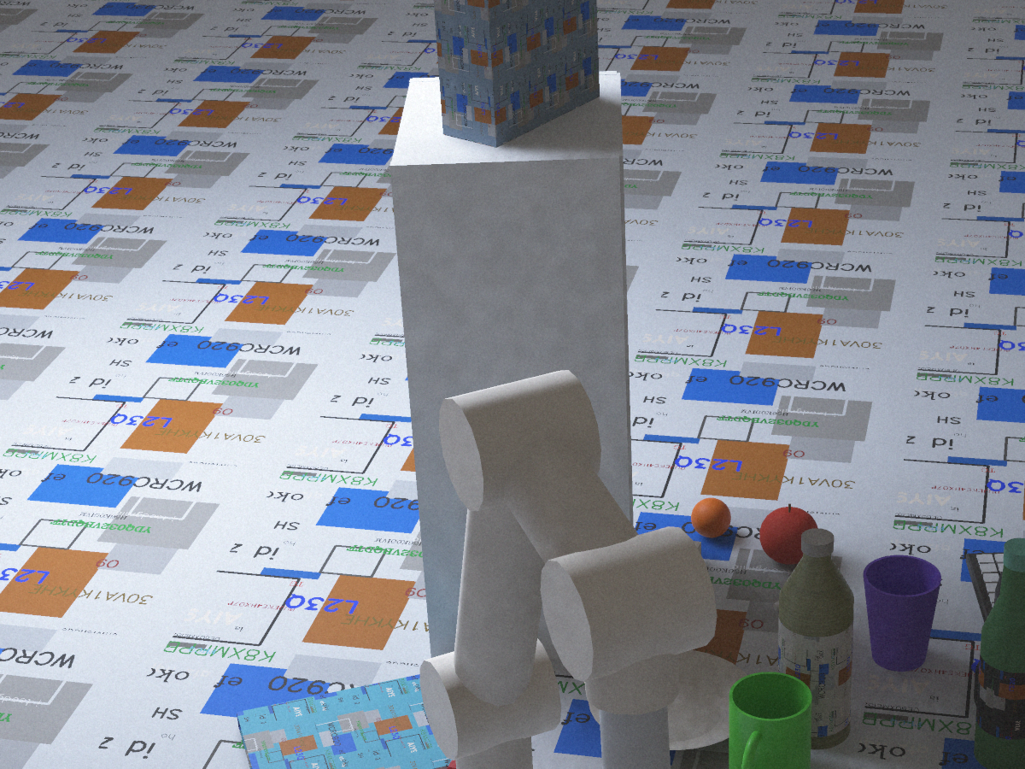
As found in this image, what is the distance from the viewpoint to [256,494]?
247.5 centimetres

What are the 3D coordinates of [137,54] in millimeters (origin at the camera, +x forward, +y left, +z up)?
(3983, 717, 632)

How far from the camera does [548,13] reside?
193.5cm

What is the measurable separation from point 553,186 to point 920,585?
57.5 centimetres

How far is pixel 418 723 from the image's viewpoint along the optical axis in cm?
202.9

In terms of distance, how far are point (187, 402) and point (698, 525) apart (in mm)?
743

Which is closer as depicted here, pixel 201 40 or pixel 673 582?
pixel 673 582

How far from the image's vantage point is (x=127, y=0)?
4302mm

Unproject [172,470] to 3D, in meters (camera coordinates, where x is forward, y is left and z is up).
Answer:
(2.537, 0.415, -0.105)

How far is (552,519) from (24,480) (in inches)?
48.25

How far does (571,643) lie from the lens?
4.738 feet

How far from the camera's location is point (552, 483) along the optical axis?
149.1 centimetres

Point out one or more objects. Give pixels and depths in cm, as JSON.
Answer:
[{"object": "book", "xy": [344, 730], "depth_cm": 202.4}, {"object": "ball", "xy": [711, 517], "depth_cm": 231.0}]

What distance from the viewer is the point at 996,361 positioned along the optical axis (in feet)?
8.790

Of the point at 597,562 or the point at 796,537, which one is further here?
the point at 796,537

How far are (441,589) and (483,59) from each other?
0.550m

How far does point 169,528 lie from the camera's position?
2.416 meters

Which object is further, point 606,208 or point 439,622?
point 439,622
